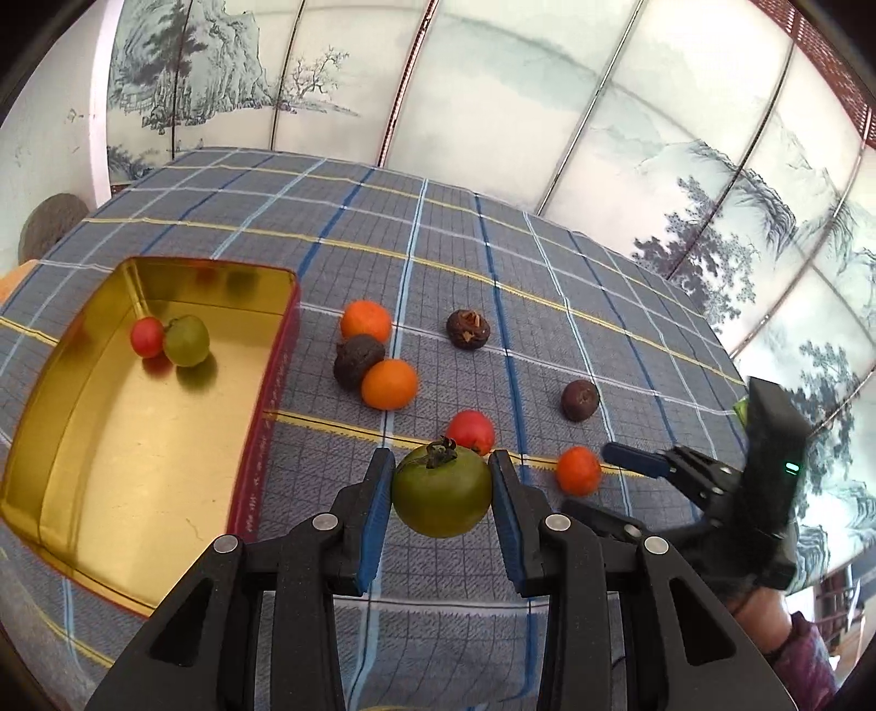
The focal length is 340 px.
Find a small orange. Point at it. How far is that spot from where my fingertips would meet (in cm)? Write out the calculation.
Where the fingertips would meet: pixel (439, 457), depth ~ 13.1 cm
Small orange: pixel (390, 383), depth ~ 21.3 cm
Ahead = object depth - fingertip depth = 21.3 - 13.1 = 8.2 cm
Right of the fingertips ~ -3.1 cm
Down from the fingertips ~ -2.6 cm
Total distance = sqrt(ahead**2 + right**2 + down**2) = sqrt(8.2**2 + (-3.1)**2 + (-2.6)**2) = 9.1 cm
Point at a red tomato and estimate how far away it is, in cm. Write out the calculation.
Location: (470, 428)
Edge pixels: (451, 420), (494, 441)
Size in the image = sqrt((494 - 451)**2 + (441 - 420)**2) = 48 px
True size ~ 3.1 cm
Distance = focal length * true size / size in the image = 340 * 3.1 / 48 = 22.0 cm
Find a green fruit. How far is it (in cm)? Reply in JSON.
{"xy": [442, 484], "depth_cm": 9.9}
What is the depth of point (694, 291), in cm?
90.2
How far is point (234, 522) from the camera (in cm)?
11.5
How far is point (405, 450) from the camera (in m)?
0.217
